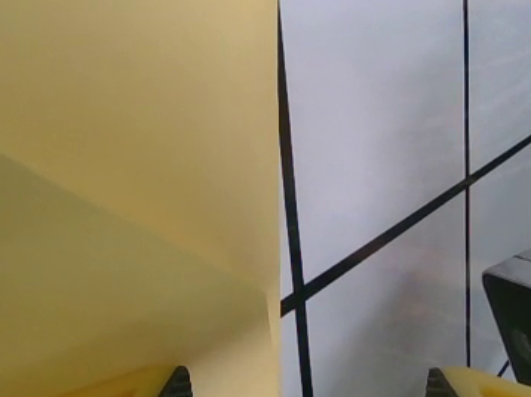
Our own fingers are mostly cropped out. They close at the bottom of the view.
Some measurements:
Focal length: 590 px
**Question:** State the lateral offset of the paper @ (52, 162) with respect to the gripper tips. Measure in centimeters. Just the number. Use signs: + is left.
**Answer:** 3.4

